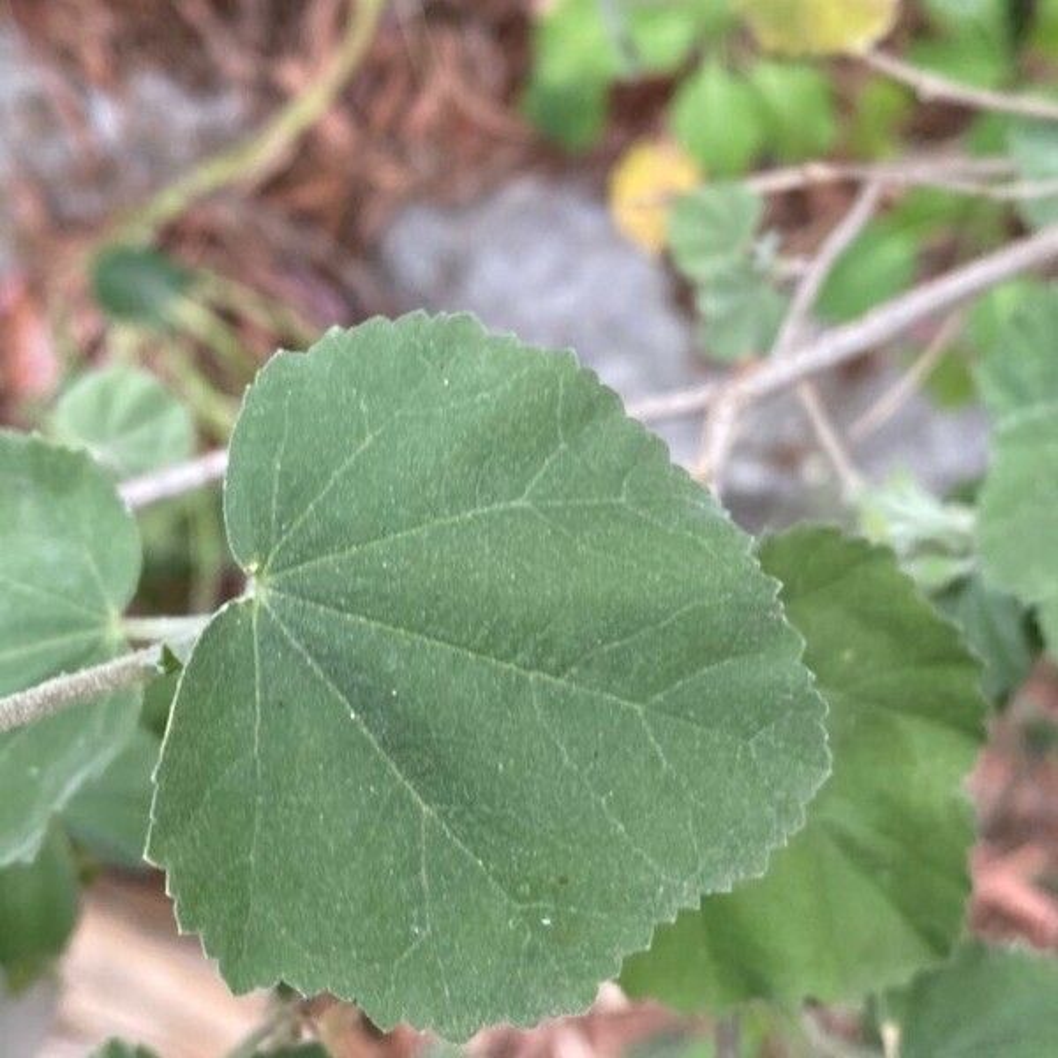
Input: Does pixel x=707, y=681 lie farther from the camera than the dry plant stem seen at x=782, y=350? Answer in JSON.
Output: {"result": false}
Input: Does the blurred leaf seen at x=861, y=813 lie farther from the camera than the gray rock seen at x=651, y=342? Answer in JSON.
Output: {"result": false}
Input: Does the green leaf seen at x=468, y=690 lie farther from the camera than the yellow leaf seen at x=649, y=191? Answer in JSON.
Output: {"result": false}
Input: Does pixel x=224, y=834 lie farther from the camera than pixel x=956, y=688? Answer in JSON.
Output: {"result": false}
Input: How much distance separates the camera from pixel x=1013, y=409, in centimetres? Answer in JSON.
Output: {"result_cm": 23.1}
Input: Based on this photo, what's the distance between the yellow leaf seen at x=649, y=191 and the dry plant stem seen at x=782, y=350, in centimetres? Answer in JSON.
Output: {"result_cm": 15.7}
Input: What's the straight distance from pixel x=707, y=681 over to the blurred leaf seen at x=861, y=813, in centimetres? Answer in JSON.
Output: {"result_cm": 3.8}
